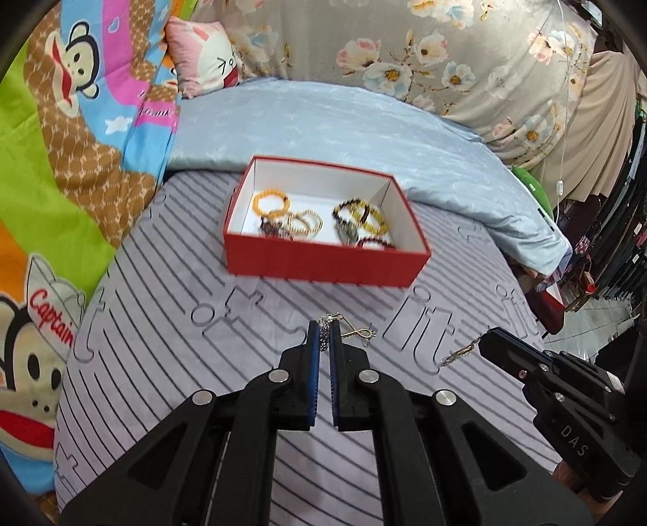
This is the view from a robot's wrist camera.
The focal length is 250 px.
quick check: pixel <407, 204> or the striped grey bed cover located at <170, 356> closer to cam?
It's the striped grey bed cover located at <170, 356>.
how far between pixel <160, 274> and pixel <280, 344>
Best guess: 16.6cm.
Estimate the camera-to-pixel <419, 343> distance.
Depth: 26.2cm.
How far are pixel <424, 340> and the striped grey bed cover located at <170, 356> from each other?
Best guess: 27.7cm.
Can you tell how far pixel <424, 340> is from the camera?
I'd say 26.6cm.
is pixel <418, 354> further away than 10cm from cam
yes
